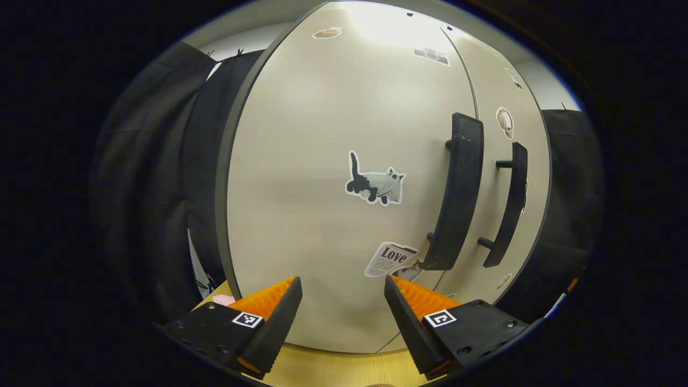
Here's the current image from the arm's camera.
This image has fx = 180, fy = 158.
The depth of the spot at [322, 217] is 14.4cm.
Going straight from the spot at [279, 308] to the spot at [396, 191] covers 13.5cm.
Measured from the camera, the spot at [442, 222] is 10.7cm away.
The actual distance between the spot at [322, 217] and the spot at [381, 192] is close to 5.6cm.
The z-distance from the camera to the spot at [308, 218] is 14.5cm.
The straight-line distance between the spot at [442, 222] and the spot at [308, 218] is 10.8cm.
